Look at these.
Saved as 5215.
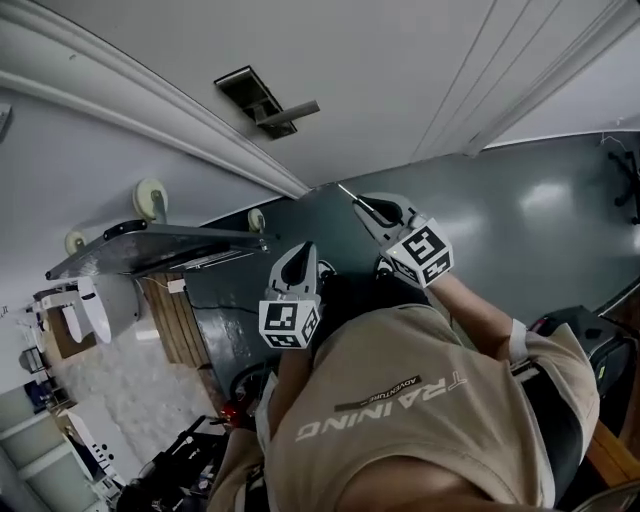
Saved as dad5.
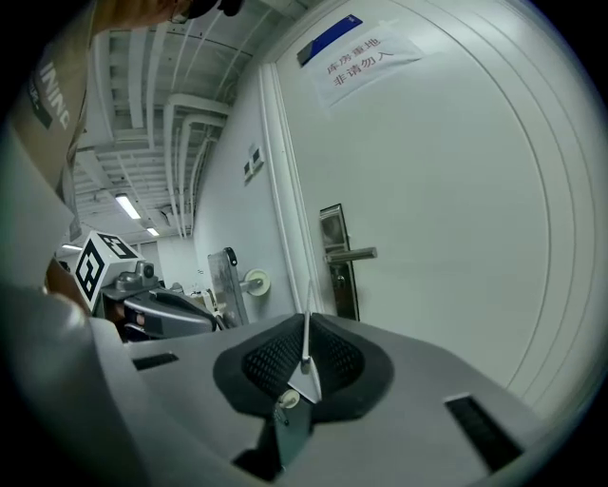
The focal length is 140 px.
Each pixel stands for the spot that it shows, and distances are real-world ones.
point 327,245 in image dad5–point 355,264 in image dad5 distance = 9.4 cm
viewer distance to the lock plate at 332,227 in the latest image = 37.6 cm
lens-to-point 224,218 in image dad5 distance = 109.2 cm
